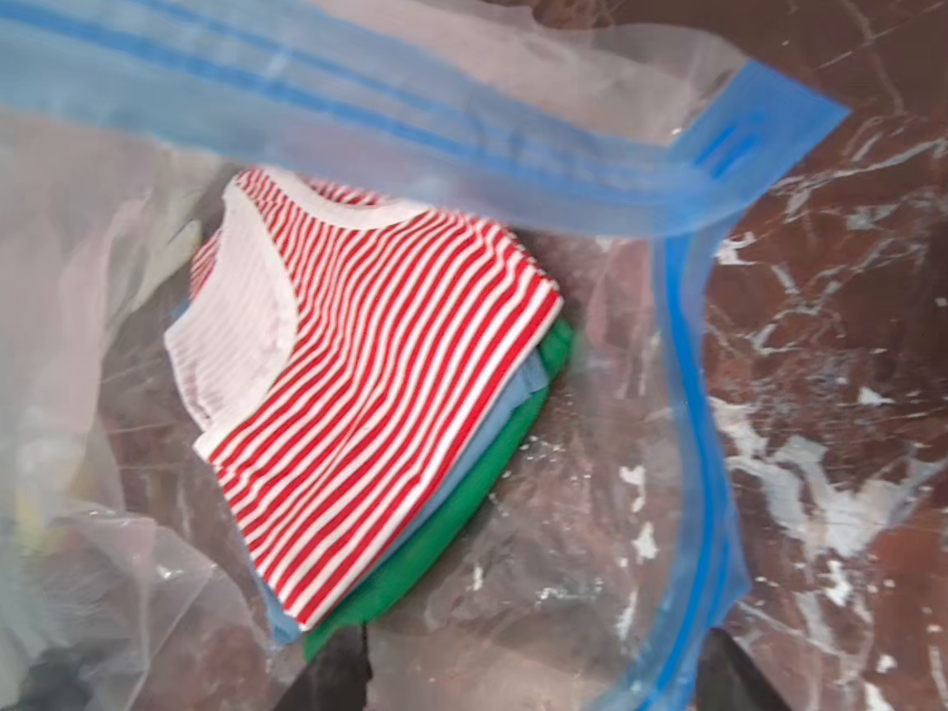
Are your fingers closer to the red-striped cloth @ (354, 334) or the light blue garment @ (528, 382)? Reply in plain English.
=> That's the light blue garment.
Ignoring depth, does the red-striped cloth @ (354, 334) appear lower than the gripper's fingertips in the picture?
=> No.
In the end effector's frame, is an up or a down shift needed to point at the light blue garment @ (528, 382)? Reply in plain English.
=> Move down.
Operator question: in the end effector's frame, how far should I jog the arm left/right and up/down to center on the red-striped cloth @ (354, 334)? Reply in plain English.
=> Go 8.9 cm left and 5.3 cm down.
